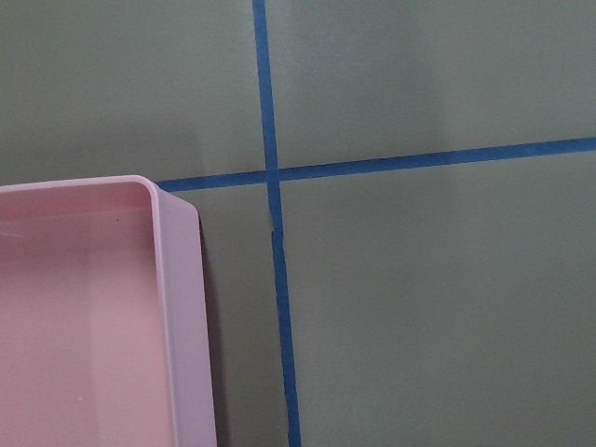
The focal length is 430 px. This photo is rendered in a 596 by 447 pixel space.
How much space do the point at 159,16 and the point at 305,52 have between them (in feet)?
0.421

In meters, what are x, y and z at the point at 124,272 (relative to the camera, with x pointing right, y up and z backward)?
(-0.145, -0.042, -0.358)

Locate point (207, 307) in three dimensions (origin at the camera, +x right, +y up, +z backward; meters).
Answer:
(-0.076, -0.071, -0.354)

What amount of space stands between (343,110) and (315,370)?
0.211 metres

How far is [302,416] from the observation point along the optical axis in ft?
1.139

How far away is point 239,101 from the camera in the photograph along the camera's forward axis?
1.166ft

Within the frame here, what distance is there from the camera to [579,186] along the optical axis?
0.334 metres

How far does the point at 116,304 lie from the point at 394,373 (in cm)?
23.4

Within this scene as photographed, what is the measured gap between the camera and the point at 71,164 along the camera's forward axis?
366 millimetres

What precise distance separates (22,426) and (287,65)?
376 mm

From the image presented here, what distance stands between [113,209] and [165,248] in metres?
0.126

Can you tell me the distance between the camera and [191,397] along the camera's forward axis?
0.939 ft

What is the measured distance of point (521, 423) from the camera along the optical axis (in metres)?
0.334

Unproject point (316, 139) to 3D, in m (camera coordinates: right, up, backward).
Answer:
(0.014, 0.067, -0.350)

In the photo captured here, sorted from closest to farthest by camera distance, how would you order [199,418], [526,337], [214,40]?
[199,418] < [526,337] < [214,40]

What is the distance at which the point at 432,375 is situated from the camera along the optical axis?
0.340 metres

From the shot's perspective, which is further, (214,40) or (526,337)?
(214,40)

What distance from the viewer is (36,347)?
1.190ft

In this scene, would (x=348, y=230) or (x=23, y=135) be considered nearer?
(x=348, y=230)

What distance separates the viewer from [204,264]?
1.165 ft

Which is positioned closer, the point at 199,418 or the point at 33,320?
the point at 199,418

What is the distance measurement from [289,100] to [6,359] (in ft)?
1.066

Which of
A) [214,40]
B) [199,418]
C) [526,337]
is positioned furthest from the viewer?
[214,40]
